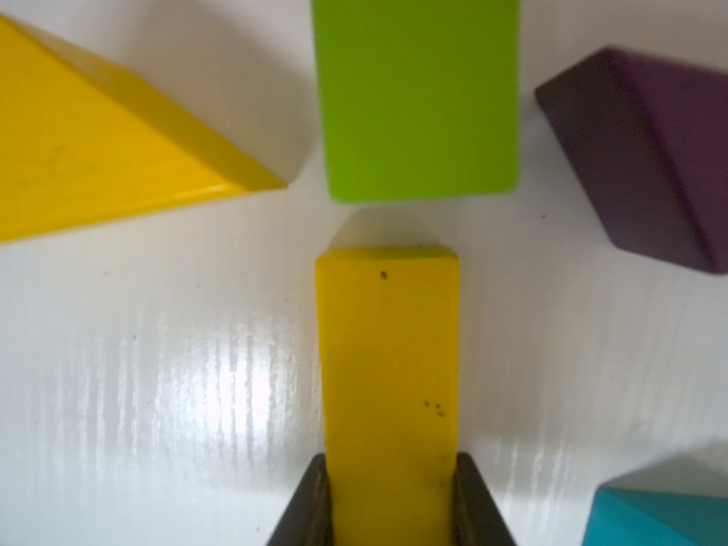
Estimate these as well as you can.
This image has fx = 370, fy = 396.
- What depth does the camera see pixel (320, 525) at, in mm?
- Maybe 78 mm.
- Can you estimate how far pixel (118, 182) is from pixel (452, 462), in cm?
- Best guess: 8.1 cm.
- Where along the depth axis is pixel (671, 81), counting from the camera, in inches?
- I'd say 2.2 in.
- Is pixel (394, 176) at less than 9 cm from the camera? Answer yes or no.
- Yes
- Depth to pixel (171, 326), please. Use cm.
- Around 9.6 cm.
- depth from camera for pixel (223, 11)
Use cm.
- About 8.1 cm.
